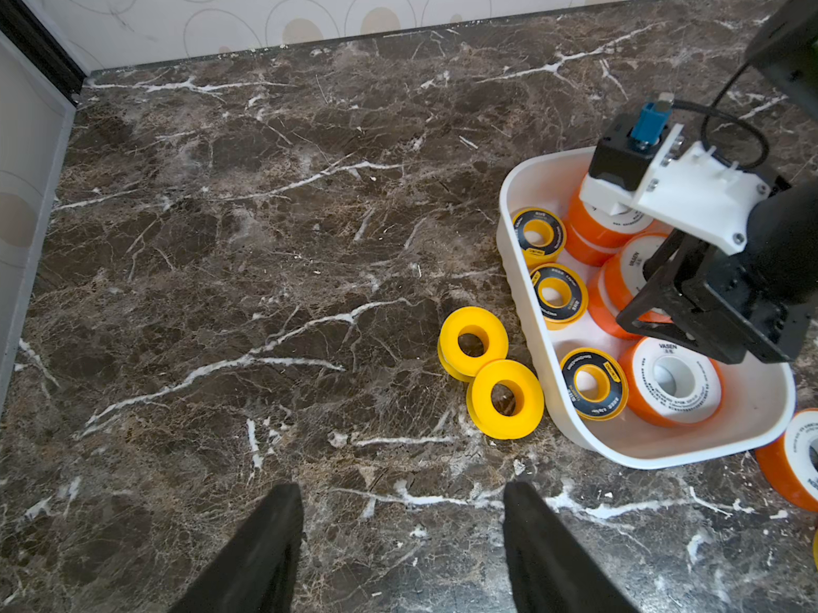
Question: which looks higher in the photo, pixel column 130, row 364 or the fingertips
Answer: pixel column 130, row 364

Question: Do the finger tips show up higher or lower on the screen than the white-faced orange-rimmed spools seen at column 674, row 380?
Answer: lower

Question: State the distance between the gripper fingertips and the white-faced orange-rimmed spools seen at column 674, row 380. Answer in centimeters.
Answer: 30.1

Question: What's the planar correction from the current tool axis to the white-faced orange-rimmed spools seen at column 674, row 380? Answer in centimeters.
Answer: 22.7 right, then 10.0 down

